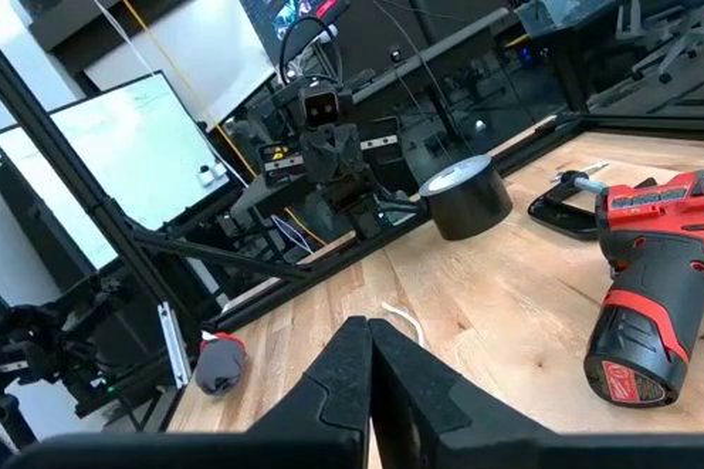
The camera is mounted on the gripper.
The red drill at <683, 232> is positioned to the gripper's right.
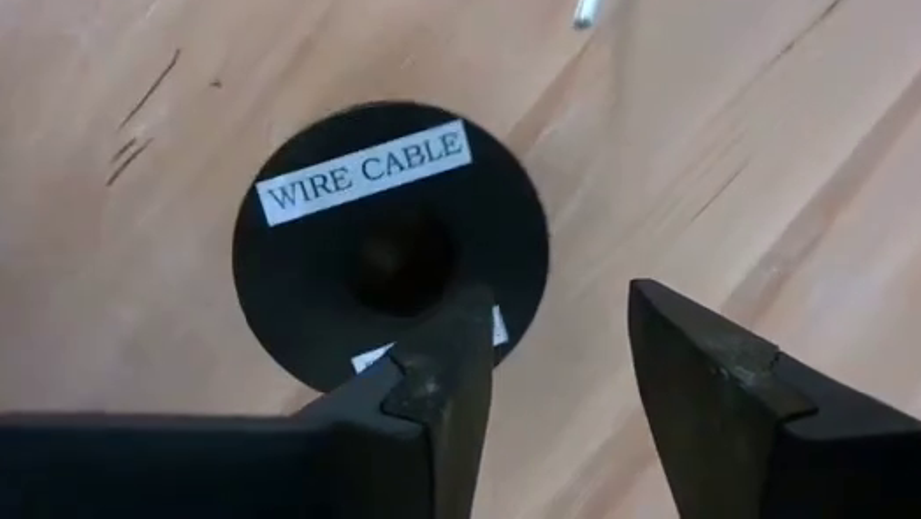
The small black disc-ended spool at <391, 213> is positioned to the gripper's left.
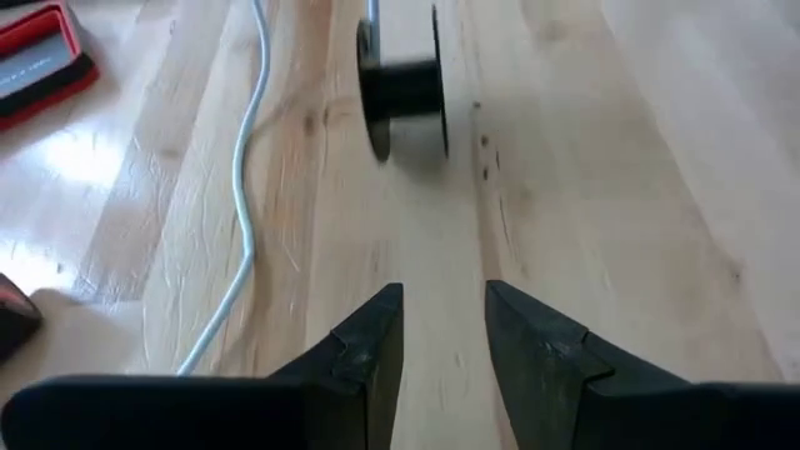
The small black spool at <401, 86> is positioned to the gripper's left.
